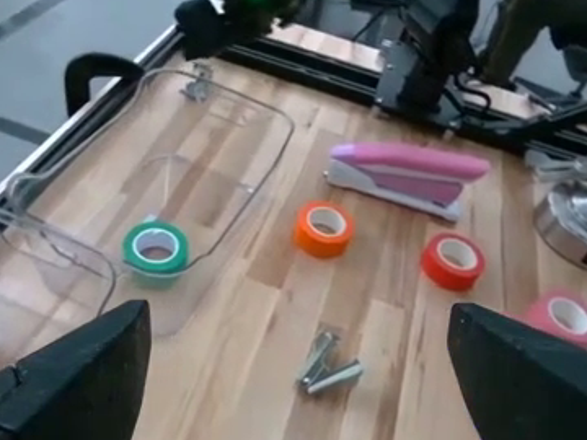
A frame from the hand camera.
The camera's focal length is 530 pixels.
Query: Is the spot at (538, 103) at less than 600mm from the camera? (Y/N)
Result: N
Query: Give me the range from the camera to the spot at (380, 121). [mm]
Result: Around 777mm
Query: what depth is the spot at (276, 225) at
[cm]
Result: Around 58.4cm
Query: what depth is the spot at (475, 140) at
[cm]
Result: Around 79.3cm
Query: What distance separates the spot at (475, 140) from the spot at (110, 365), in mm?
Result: Around 783mm
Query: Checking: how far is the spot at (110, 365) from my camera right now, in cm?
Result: Around 7.9cm
